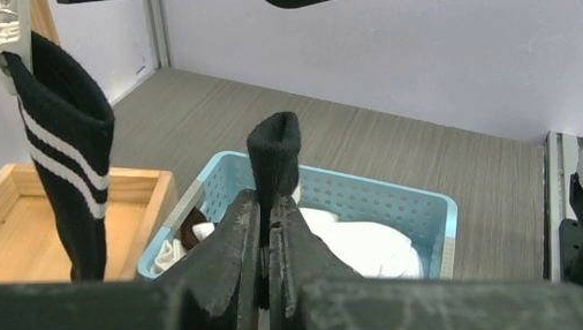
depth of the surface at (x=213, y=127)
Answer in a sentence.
From where the picture was taken, the surface at (x=213, y=127) is about 0.823 m away.
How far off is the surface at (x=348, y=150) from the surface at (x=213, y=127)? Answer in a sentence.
The direct distance between the surface at (x=213, y=127) and the surface at (x=348, y=150) works out to 0.226 m.
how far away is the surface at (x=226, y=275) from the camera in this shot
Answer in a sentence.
The camera sees the surface at (x=226, y=275) at a depth of 0.083 m.
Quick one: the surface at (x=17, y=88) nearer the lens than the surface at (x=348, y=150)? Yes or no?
Yes.
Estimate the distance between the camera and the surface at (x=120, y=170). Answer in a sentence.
The camera's distance to the surface at (x=120, y=170) comes out to 0.650 m.
